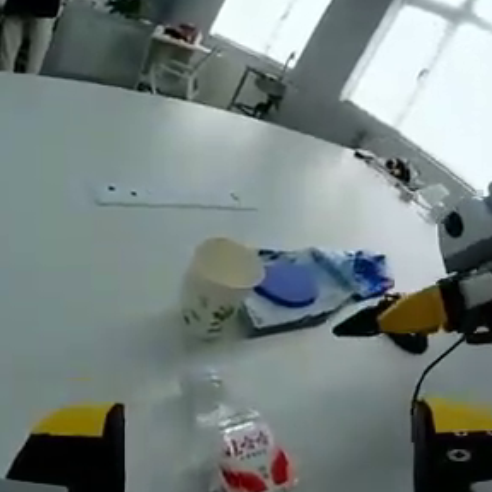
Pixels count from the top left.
If you set aside whichever of the paper cup and the plastic bottle seen at (248, 472) is farther from the camera, is the plastic bottle seen at (248, 472) what remains?
yes
Moving the paper cup and the plastic bottle seen at (248, 472) only sideways so that one eclipses the other as seen from the camera, which gets eclipsed, the paper cup or the plastic bottle seen at (248, 472)?
the paper cup
Reading the picture upward from its lower edge, which comes last, the plastic bottle seen at (248, 472) or the paper cup?
the paper cup
